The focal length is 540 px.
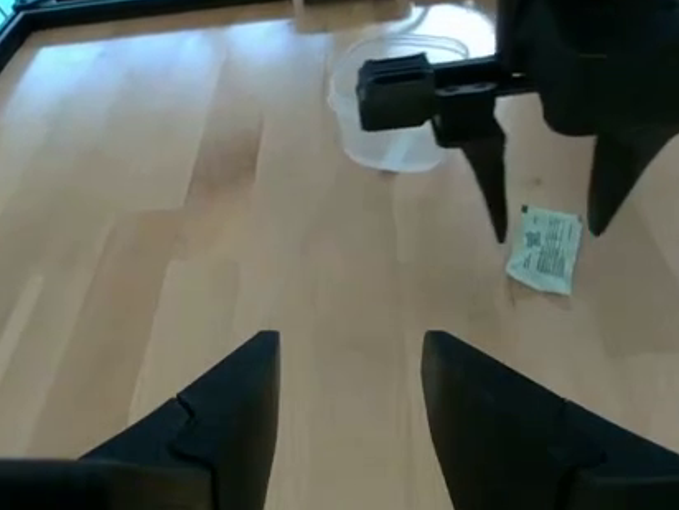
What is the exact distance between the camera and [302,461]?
0.24m

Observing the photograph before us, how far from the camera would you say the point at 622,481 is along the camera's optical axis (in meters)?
0.06

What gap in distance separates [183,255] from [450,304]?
0.541ft

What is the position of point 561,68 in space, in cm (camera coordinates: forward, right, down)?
(20.8, 8.2, -6.9)

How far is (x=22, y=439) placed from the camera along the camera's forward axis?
9.99 inches

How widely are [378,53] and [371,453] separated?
355mm

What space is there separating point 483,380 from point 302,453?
0.589ft

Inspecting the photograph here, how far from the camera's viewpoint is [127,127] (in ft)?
1.42

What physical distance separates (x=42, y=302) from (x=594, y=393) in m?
0.31

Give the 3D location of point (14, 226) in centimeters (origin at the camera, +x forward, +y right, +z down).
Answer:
(36.0, -23.3, -2.0)

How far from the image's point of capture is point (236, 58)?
495 millimetres

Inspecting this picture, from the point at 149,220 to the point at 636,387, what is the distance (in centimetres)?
29.6

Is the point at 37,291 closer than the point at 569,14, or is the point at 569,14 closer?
the point at 569,14

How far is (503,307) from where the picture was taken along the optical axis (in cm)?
29.0

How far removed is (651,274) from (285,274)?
0.20 m

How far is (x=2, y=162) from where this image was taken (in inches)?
16.30

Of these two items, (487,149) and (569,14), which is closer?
(569,14)

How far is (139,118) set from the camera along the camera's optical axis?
1.445 ft

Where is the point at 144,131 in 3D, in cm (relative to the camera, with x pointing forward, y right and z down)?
(42.7, -16.1, -10.2)

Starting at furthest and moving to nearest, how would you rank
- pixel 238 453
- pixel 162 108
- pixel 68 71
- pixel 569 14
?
pixel 68 71 > pixel 162 108 > pixel 569 14 > pixel 238 453

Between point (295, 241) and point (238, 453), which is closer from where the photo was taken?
point (238, 453)

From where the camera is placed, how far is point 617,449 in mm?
63

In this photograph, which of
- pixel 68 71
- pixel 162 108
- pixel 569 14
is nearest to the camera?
pixel 569 14
